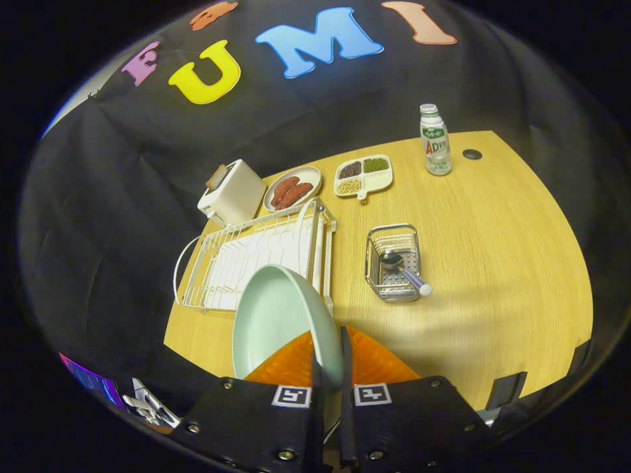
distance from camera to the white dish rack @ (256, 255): 0.524 metres
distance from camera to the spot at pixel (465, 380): 0.175 metres
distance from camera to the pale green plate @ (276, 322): 0.205 metres
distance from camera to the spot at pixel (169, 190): 0.899 metres
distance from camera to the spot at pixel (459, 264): 0.286 metres
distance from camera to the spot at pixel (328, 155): 0.775 metres
